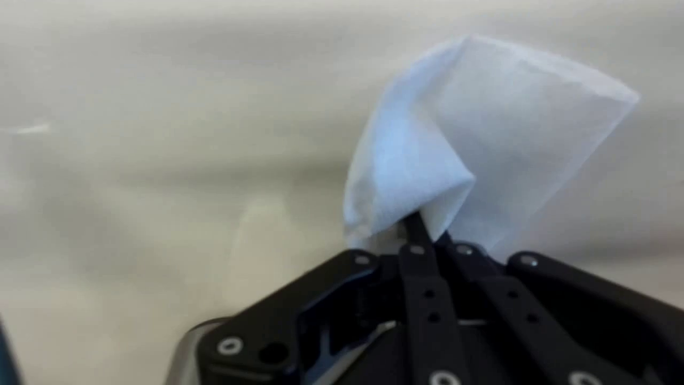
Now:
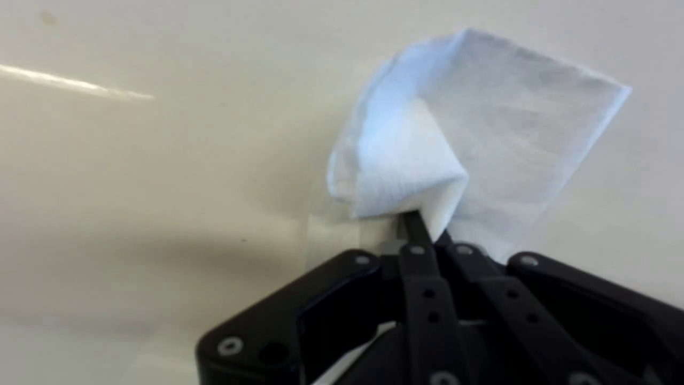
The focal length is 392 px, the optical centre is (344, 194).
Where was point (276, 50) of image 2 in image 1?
out of view
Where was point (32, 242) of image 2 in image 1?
out of view
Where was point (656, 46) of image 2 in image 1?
out of view
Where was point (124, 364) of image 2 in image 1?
[260, 77]
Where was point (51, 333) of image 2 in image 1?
[160, 47]
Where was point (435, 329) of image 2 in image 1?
on the gripper
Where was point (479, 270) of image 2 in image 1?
on the gripper
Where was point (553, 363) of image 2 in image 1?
on the gripper
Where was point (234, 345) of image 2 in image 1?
on the gripper
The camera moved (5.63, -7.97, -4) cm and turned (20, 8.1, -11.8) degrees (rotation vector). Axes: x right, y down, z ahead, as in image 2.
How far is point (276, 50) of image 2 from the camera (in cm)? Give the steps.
Match in image 1: out of view, so can't triangulate
Depth by eye ≈ 15.1 cm
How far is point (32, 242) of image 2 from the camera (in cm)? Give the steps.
Match in image 1: out of view, so can't triangulate
Depth by eye ≈ 16.4 cm
